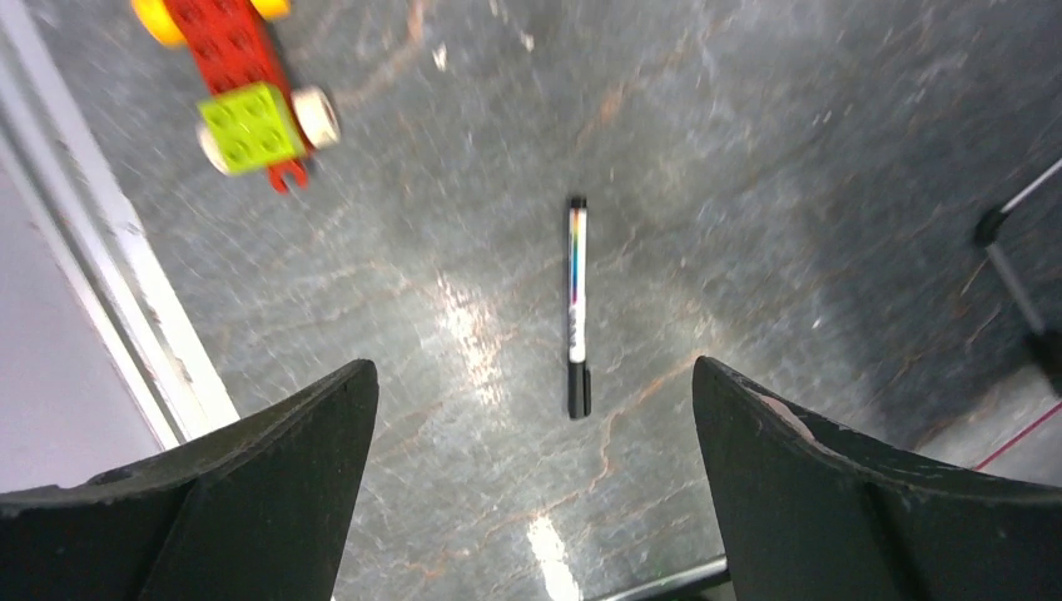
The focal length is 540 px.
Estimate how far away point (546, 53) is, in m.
0.294
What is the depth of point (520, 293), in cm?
32.9
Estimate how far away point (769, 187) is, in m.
0.331
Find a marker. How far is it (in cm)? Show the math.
Location: (576, 213)
Endpoints: (579, 195), (579, 417)
Apparent size = 417 − 195 = 222 px
Real size ≈ 14.2 cm
Depth = focal length × real size / apparent size = 540 × 14.2 / 222 = 34.5 cm
